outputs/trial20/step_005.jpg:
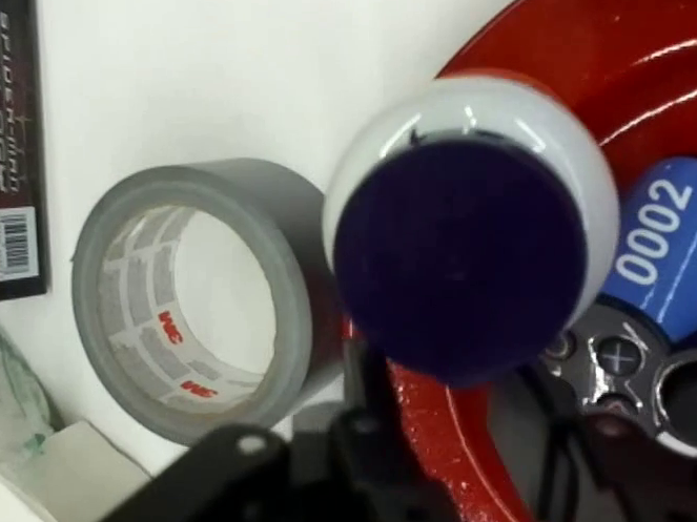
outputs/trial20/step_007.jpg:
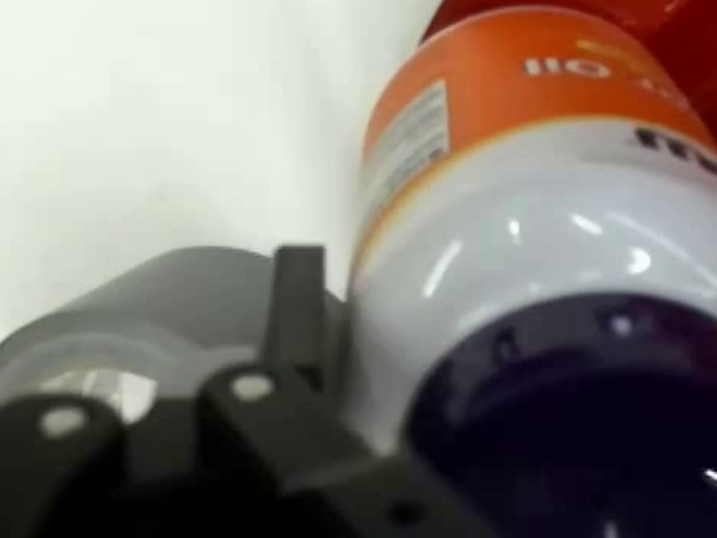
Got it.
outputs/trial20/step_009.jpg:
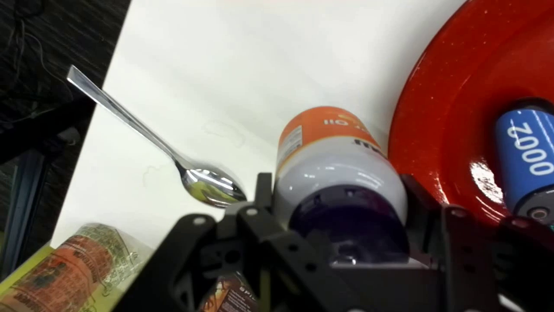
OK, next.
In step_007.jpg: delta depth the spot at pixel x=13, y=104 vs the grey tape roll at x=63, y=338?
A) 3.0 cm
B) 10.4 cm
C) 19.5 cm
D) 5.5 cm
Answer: D) 5.5 cm
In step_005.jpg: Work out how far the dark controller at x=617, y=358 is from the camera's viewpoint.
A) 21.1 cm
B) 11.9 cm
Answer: A) 21.1 cm
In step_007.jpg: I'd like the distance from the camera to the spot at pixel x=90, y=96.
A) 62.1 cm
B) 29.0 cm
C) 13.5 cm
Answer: B) 29.0 cm
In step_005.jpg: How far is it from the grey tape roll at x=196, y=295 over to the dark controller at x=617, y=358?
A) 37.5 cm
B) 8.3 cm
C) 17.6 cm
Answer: C) 17.6 cm
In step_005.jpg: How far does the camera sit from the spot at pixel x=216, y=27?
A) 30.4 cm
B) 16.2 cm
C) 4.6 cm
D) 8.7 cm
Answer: A) 30.4 cm
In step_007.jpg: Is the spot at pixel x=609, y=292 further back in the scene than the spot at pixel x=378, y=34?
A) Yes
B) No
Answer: B) No
